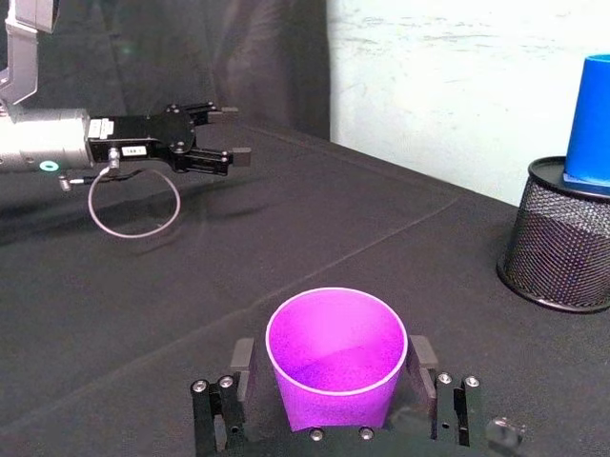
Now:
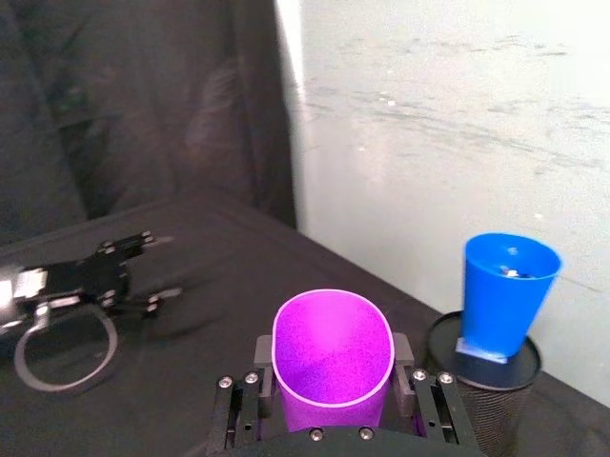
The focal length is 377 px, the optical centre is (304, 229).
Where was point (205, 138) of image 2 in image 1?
[249, 63]
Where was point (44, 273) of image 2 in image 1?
[113, 123]
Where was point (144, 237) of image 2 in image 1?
[210, 106]
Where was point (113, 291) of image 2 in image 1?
[183, 143]
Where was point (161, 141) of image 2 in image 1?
[206, 62]
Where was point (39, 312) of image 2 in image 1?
[111, 155]
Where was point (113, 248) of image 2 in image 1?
[179, 110]
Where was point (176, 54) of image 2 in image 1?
out of view
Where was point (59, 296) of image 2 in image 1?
[130, 142]
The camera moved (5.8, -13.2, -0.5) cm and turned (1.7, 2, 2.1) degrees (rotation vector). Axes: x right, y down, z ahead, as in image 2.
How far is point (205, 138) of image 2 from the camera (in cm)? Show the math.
Match in image 1: (249, 63)
Lens distortion: small
Without the rotation = (249, 63) rotated by (-1.7, -2, -2.1) degrees = (230, 78)
Shift in y = 78 - 138 = -60 px
Pixels from centre = 78 - 229 = -151 px
Depth = (focal length * move down - pixels from centre * move ahead) / shift = (377 * (-13.2) - (-151) * (-0.5)) / (-60) = (-4976.4 - 75.5) / (-60) = -5051.9 / (-60) = 84.2 cm
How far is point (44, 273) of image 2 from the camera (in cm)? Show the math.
Match in image 1: (113, 123)
Lens distortion: small
Without the rotation = (113, 123) rotated by (-1.7, -2, -2.1) degrees = (94, 140)
Shift in y = 140 - 273 = -133 px
Pixels from centre = 140 - 229 = -89 px
Depth = (focal length * move down - pixels from centre * move ahead) / shift = (377 * (-13.2) - (-89) * (-0.5)) / (-133) = (-4976.4 - 44.5) / (-133) = -5020.9 / (-133) = 37.8 cm
